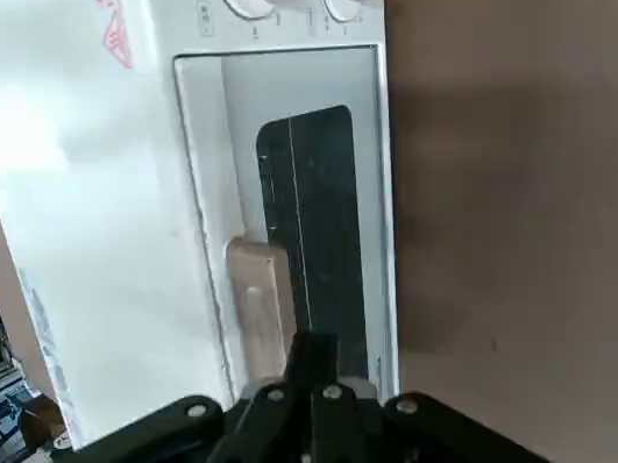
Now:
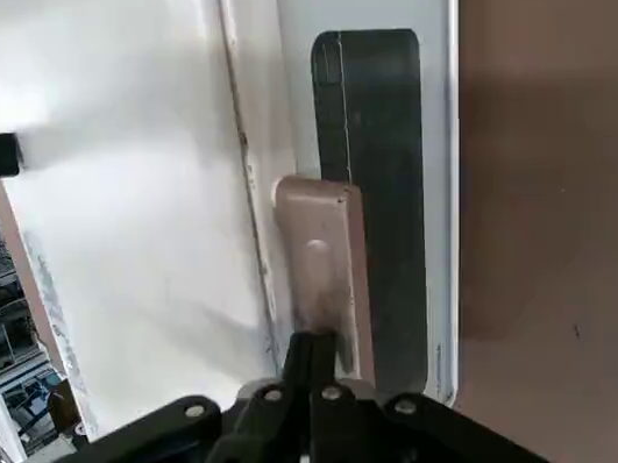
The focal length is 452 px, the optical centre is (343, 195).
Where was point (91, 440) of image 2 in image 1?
[79, 447]
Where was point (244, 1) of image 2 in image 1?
[201, 118]
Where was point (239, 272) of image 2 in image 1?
[199, 311]
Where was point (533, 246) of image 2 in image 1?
[458, 273]
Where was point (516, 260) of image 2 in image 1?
[445, 284]
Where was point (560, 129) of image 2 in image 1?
[474, 178]
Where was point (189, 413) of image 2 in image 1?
on the gripper
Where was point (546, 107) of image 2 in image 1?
[462, 160]
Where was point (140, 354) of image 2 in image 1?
[121, 373]
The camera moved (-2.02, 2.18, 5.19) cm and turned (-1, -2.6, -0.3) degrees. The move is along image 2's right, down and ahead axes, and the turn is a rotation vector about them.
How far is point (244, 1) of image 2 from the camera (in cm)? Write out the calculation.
Match in image 1: (201, 118)
Lens distortion: small
With the camera's turn undone = (201, 118) rotated by (1, 2.6, 0.3) degrees = (223, 110)
Shift in y = 110 - 1 = 109 px
Pixels from centre = 110 - 195 = -85 px
Depth = (focal length * move down - pixels from centre * move ahead) / shift = (452 * 2.18 - (-85) * 5.19) / 109 = (985.36 - (-441.15)) / 109 = 1426.51 / 109 = 13.1 cm
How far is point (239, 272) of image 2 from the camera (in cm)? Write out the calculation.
Match in image 1: (199, 311)
Lens distortion: small
With the camera's turn undone = (199, 311) rotated by (1, 2.6, 0.3) degrees = (221, 300)
Shift in y = 300 - 272 = 28 px
Pixels from centre = 300 - 195 = 105 px
Depth = (focal length * move down - pixels from centre * move ahead) / shift = (452 * 2.18 - 105 * 5.19) / 28 = (985.36 - 544.95) / 28 = 440.41 / 28 = 15.7 cm
